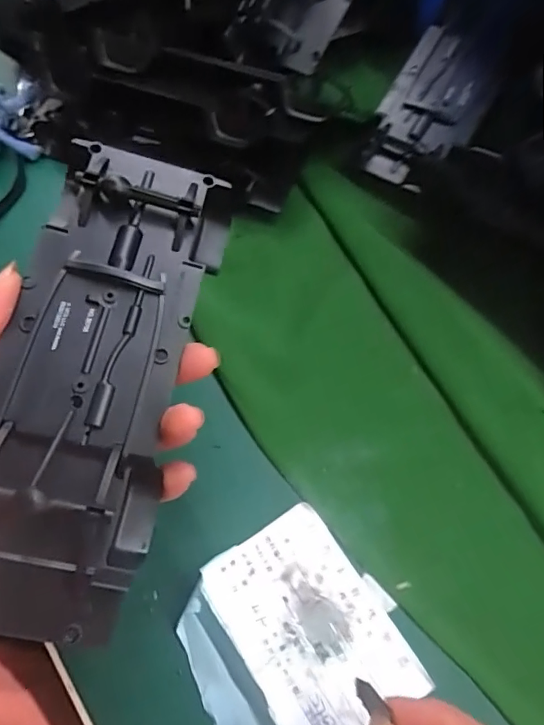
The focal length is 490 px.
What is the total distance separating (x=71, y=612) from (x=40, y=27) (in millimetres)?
373

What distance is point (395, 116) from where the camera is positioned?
1.157 feet

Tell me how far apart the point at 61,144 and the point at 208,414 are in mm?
240

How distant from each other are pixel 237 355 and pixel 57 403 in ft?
0.41

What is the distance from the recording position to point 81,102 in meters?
0.34

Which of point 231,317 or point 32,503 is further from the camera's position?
point 231,317

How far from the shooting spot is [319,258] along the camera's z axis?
13.01 inches

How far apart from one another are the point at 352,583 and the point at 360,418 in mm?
86

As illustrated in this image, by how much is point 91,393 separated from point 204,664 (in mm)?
136

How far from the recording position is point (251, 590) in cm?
23.5

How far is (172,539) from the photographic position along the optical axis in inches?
9.91

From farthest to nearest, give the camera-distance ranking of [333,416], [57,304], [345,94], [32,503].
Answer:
[345,94] → [333,416] → [57,304] → [32,503]

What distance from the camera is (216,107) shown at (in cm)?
32.7

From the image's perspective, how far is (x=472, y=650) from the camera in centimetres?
22.9

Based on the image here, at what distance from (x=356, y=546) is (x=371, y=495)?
0.089 ft

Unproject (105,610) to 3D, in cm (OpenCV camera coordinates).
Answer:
(-5.9, 8.8, 17.6)

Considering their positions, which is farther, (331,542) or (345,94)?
(345,94)

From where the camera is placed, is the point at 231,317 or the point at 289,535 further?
the point at 231,317

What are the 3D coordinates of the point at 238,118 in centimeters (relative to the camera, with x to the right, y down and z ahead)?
(-2.2, -15.9, 32.3)

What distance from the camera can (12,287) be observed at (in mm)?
190

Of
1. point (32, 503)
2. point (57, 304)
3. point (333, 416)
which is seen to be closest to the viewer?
point (32, 503)

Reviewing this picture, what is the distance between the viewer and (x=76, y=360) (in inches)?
7.58

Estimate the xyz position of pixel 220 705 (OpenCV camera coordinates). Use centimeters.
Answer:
(-2.3, 15.2, 21.9)
